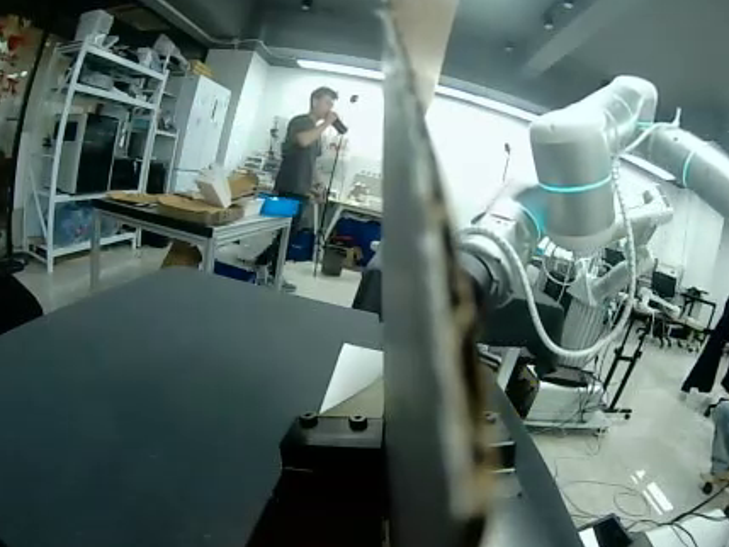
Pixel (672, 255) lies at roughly 370 cm from the camera.
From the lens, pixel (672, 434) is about 150 cm away.
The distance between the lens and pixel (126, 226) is 284 cm.
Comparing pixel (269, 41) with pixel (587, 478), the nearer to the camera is pixel (587, 478).
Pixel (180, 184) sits 337 cm from the camera.
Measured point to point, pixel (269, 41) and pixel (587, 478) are 534 cm apart.
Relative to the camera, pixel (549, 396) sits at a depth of 147 cm.
